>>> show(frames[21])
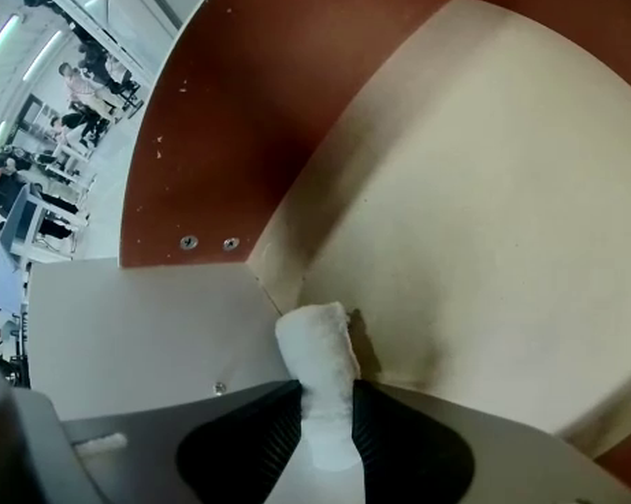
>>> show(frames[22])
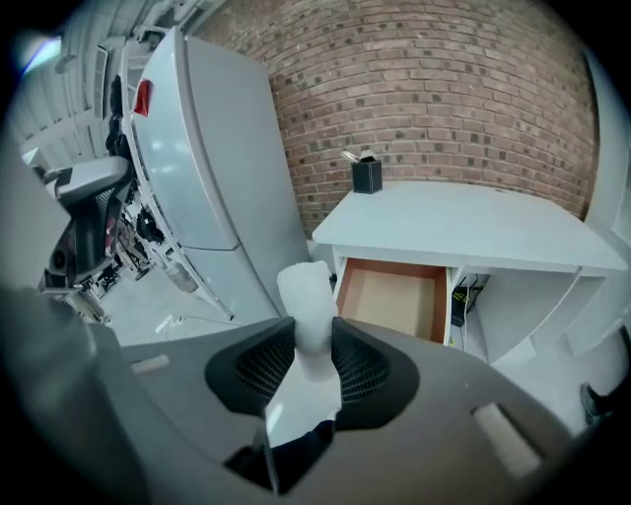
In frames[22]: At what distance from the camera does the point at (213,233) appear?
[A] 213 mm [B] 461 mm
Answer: [B] 461 mm
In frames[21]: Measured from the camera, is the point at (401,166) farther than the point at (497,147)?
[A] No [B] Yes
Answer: [B] Yes
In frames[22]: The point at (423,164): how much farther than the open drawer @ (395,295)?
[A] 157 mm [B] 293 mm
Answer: [A] 157 mm
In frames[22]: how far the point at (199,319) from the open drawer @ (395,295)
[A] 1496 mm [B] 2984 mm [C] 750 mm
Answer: [A] 1496 mm
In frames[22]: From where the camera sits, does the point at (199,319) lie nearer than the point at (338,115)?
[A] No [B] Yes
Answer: [A] No
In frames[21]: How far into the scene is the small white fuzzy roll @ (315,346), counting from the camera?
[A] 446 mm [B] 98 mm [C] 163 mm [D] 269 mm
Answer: [B] 98 mm
